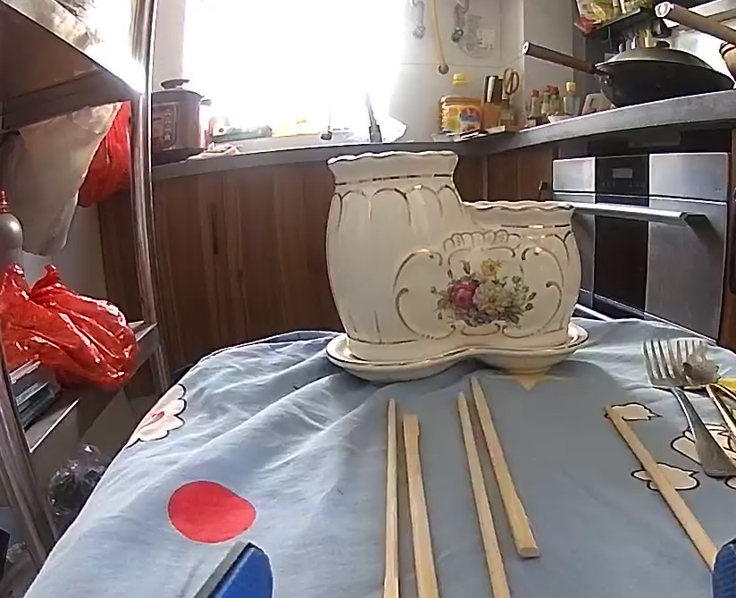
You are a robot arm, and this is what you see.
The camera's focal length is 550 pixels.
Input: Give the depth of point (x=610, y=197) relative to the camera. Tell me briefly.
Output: Point (x=610, y=197) appears at a camera distance of 975mm.
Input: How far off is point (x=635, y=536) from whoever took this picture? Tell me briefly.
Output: In this image, the depth of point (x=635, y=536) is roughly 172mm.
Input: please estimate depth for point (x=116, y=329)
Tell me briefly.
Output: The camera sees point (x=116, y=329) at a depth of 673mm.
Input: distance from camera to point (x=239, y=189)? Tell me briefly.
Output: The range from the camera to point (x=239, y=189) is 1607mm.
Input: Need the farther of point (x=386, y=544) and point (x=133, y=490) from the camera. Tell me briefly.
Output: As for point (x=386, y=544) and point (x=133, y=490), the farther away is point (x=133, y=490).
